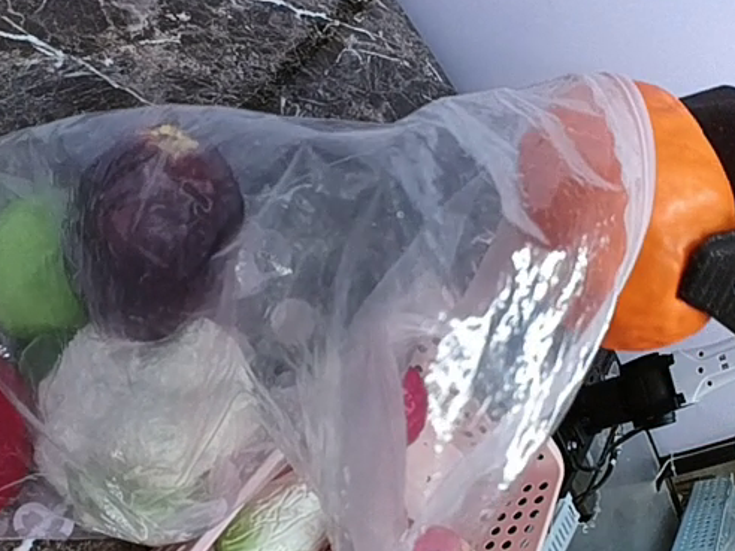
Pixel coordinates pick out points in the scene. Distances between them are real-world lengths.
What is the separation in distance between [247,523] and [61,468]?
9.6cm

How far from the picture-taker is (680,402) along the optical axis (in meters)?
0.490

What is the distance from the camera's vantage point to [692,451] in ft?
2.389

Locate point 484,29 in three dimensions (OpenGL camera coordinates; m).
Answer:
(0.190, 0.408, -0.766)

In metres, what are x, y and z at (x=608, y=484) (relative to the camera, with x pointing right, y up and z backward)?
(0.329, -0.283, -0.605)

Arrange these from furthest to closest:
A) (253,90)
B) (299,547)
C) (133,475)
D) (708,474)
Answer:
1. (708,474)
2. (253,90)
3. (299,547)
4. (133,475)

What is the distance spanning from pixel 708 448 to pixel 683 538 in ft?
0.526

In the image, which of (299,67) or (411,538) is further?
(299,67)

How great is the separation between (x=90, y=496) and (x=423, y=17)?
2.873 feet

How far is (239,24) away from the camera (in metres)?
0.463

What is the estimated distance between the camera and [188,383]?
0.175m

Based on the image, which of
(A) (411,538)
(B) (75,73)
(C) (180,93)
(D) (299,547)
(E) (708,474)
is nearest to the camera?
(A) (411,538)

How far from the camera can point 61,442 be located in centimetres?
17.1

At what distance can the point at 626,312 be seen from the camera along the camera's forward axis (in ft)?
0.393

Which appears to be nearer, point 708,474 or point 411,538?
point 411,538

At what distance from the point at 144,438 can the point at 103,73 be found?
0.292 meters

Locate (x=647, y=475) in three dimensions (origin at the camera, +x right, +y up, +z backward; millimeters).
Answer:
(462, -326, -712)

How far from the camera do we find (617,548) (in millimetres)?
562

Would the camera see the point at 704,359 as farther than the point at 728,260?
Yes

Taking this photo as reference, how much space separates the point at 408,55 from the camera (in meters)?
0.690

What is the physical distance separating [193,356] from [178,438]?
3.1 cm

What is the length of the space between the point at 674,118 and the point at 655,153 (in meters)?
0.018

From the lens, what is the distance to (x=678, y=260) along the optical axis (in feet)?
0.350
